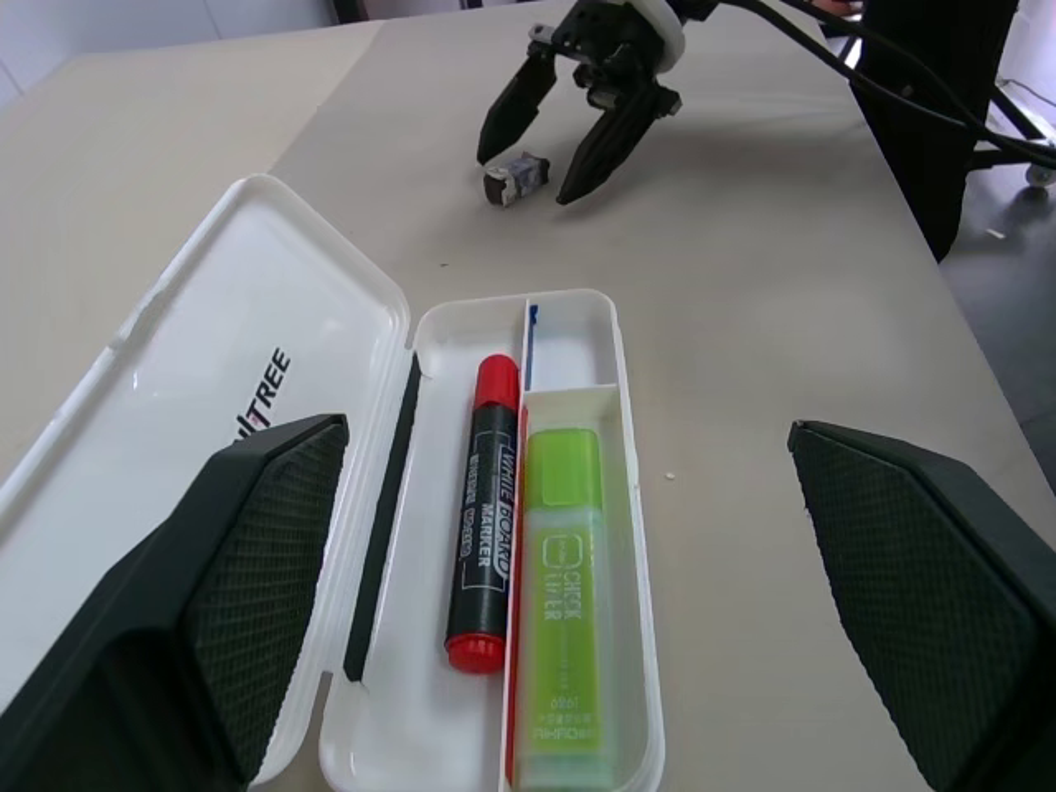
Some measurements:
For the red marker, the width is 1.8 cm.
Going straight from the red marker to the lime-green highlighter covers 4.3 cm.
